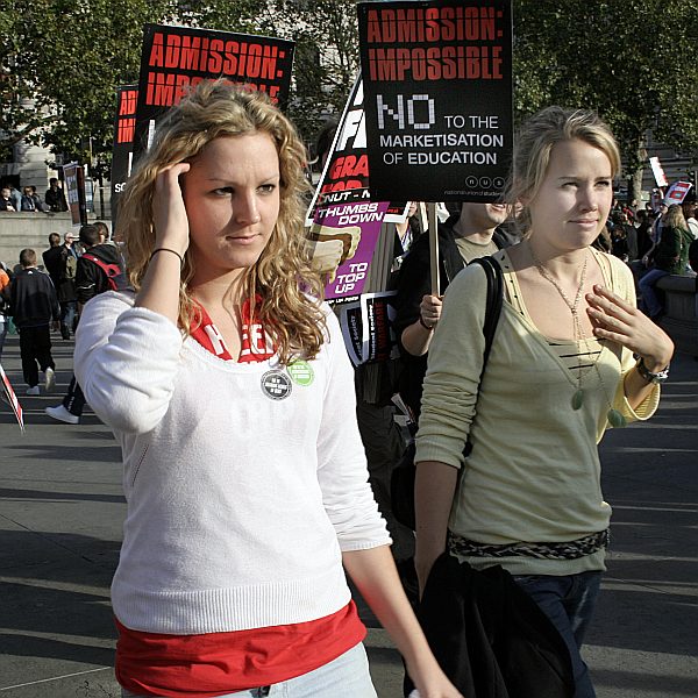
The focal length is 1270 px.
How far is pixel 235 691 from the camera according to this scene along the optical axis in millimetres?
2107

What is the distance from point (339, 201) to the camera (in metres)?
5.54

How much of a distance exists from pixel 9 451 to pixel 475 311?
25.9 feet

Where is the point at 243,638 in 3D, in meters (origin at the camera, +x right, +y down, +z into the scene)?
(-0.18, 0.48, 2.13)

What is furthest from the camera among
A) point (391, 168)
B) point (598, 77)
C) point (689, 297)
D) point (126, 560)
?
point (598, 77)

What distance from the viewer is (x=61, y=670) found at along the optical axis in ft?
16.1

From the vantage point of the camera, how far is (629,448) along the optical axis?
955 centimetres

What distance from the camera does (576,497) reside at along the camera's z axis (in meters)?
2.94

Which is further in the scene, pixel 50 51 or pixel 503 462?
pixel 50 51

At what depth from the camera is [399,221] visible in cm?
573

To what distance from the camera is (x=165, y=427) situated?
211cm

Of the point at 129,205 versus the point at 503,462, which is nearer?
the point at 129,205

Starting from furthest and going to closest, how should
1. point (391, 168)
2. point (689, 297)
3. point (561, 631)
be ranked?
point (689, 297) > point (391, 168) > point (561, 631)

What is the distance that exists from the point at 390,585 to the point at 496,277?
0.95 meters

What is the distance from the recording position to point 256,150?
224 centimetres

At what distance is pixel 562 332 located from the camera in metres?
3.02

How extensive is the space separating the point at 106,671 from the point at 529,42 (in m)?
41.3

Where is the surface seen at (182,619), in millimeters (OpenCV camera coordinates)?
(-277, 448, 2111)

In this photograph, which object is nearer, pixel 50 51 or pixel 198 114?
pixel 198 114

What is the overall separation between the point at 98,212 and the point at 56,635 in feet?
132

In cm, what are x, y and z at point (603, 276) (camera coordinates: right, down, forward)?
(64, -18, 318)

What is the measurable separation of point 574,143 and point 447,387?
0.66 meters

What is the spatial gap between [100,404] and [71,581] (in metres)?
4.36
